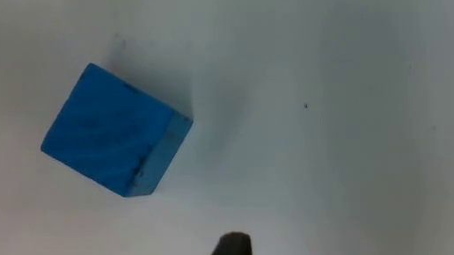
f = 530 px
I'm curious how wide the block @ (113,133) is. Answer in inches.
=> 2.6 inches
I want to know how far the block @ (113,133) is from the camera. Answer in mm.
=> 261 millimetres
